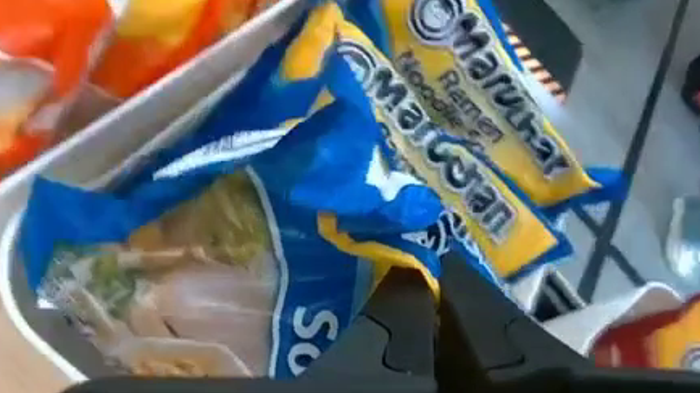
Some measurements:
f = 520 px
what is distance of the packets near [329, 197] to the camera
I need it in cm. 9.9
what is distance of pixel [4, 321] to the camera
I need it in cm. 17.6
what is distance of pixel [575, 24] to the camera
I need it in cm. 223.0
